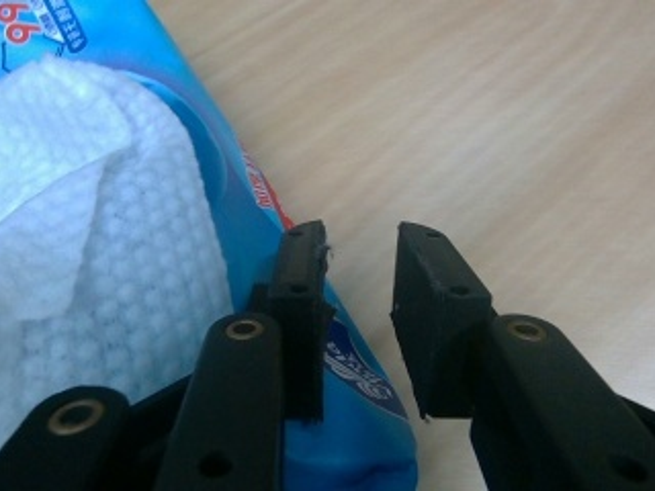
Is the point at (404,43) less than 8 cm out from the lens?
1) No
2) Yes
1
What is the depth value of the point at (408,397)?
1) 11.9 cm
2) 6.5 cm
1
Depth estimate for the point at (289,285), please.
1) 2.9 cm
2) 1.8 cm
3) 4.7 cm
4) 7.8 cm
4
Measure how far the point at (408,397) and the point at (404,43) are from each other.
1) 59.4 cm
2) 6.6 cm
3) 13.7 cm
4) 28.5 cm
3
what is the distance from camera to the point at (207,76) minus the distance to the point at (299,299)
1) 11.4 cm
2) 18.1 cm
1
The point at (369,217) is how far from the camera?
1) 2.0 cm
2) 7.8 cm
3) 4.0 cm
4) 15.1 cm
4
